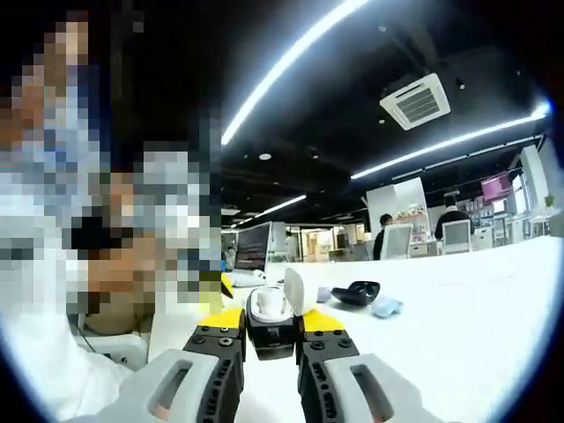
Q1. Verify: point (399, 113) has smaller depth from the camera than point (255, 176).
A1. yes

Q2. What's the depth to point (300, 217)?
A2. 5.62 meters

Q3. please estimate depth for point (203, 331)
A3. 0.07 meters

